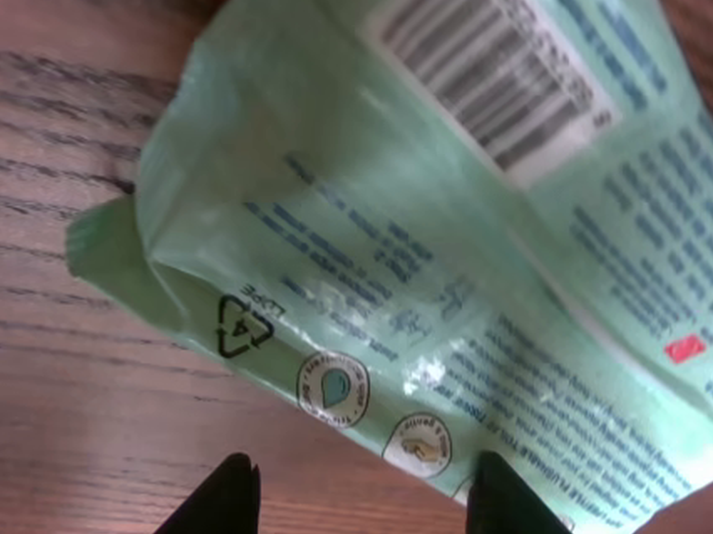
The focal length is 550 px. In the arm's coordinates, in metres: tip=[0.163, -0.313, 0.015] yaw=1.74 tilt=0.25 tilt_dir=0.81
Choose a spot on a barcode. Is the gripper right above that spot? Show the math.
Barcode: pixel (472, 39)
Spot straight below the gripper: (334, 379)
Offset right in the picture ≈ 0.014 m
Offset up in the picture ≈ 0.071 m
Picture right, in the arm's axes = (cos(yaw), sin(yaw)) = (cos(1.74), sin(1.74)) = (-0.168, 0.986)
Picture up, in the arm's axes = (-sin(yaw), cos(yaw)) = (-0.986, -0.168)
Move = offset right · picture right + offset up · picture up = 0.014 · (-0.168, 0.986) + 0.071 · (-0.986, -0.168) = (-0.072, 0.002) m
Target = tip + move = (0.163, -0.313) + (-0.072, 0.002) = (0.091, -0.311) m
Length of the move = √((-0.072)² + 0.002²) = 0.072 m
Lined up (within 0.02 m)? 0.072 ≥ 0.02, so no
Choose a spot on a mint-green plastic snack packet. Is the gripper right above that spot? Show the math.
Mint-green plastic snack packet: pixel (446, 225)
Spot straight below the gripper: (334, 379)
Offset right in the picture ≈ 0.013 m
Offset up in the picture ≈ 0.047 m
Picture right, in the arm's axes = (cos(yaw), sin(yaw)) = (cos(1.74), sin(1.74)) = (-0.168, 0.986)
Picture up, in the arm's axes = (-sin(yaw), cos(yaw)) = (-0.986, -0.168)
Move = offset right · picture right + offset up · picture up = 0.013 · (-0.168, 0.986) + 0.047 · (-0.986, -0.168) = (-0.049, 0.005) m
Target = tip + move = (0.163, -0.313) + (-0.049, 0.005) = (0.114, -0.308) m
Length of the move = √((-0.049)² + 0.005²) = 0.049 m
Lined up (within 0.02 m)? 0.049 ≥ 0.02, so no
